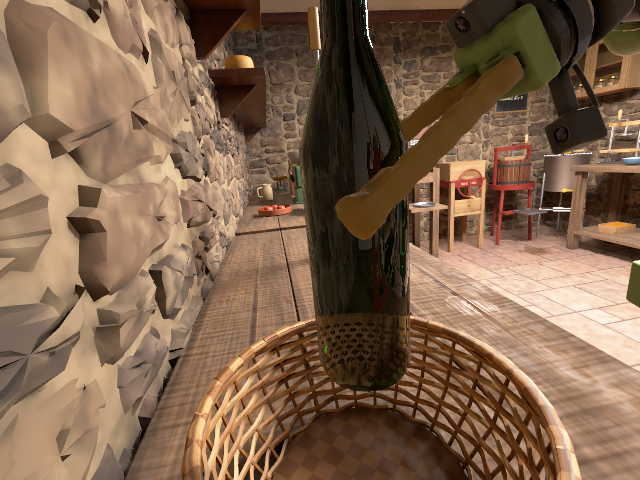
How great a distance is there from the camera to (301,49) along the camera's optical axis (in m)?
3.09

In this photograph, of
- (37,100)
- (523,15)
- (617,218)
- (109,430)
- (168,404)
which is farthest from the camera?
(617,218)

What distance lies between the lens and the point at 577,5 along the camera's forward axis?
7.02 inches

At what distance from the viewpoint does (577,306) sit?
2.08 metres

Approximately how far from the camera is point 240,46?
3.00m

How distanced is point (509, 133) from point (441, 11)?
1629 millimetres

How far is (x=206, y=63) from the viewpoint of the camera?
46.01 inches

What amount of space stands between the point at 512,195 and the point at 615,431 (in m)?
4.26

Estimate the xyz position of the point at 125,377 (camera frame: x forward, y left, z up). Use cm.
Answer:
(34.3, 21.9, -15.5)

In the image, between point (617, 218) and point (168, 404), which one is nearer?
point (168, 404)

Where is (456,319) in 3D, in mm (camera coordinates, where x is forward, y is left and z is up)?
(521, -234, -136)

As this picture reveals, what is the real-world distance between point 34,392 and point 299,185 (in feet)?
6.19

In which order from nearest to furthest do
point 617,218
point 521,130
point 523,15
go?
point 523,15 → point 617,218 → point 521,130

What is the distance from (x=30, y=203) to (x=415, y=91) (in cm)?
377.7

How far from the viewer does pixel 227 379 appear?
0.27 m

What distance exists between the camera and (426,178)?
3013 mm

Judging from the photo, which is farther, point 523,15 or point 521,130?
point 521,130

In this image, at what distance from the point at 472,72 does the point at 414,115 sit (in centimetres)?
4.7

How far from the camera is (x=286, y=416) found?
324 millimetres

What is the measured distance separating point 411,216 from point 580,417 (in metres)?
3.56

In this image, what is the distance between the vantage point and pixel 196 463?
0.20m

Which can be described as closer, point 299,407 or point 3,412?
point 3,412

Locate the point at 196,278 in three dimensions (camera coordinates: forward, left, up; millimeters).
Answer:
(696, 282, -88)
